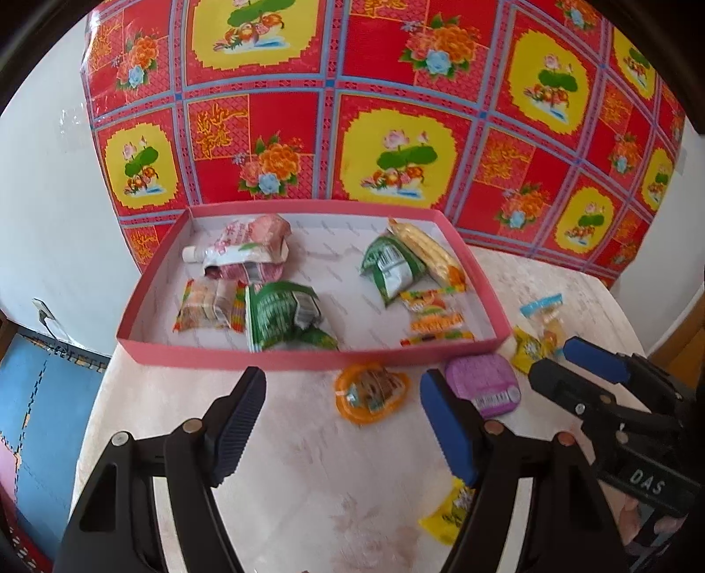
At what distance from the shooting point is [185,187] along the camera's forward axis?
24.8cm

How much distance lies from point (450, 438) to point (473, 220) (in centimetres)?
27.5

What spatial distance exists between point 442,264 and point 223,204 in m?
0.220

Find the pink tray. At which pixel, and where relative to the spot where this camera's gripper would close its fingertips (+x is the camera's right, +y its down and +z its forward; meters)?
(309, 357), offset (-0.018, -0.002, 0.023)

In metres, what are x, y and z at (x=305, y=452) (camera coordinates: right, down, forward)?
(-0.021, 0.087, 0.136)

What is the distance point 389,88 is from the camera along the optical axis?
0.181m

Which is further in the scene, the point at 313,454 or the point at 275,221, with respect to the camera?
the point at 275,221

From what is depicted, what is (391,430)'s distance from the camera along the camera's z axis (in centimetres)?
14.9

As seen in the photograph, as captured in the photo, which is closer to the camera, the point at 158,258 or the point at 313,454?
the point at 313,454

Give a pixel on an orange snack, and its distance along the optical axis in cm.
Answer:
[370, 392], 15.0 cm

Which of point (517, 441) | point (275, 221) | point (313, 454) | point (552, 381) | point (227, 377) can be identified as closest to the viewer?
point (517, 441)

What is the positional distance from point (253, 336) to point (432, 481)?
0.137 m

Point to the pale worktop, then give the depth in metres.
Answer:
(309, 476), 0.126 metres

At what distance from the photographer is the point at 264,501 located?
0.369 ft

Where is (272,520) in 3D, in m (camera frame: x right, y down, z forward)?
(-0.037, 0.118, 0.105)

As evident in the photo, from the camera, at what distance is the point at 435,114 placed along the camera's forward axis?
0.196m

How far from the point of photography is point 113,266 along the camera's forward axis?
333 millimetres

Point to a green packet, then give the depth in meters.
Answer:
[282,315], 0.153 meters

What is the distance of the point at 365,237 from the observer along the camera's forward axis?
0.906ft

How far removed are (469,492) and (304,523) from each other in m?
0.091

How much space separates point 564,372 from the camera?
96mm

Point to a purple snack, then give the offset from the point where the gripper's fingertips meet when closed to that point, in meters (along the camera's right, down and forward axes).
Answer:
(483, 384), offset (0.095, 0.021, 0.026)
